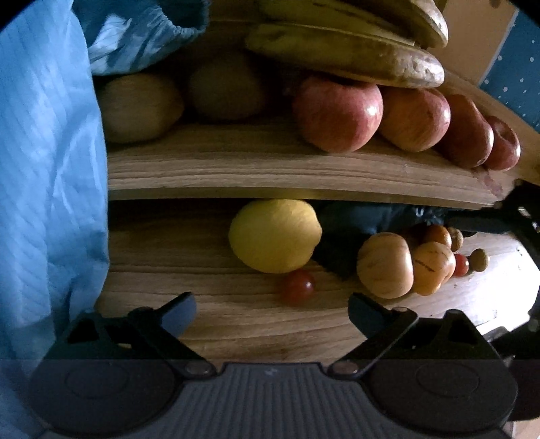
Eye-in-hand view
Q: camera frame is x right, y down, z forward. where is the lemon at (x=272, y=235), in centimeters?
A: (0.0, 0.1, 15.4)
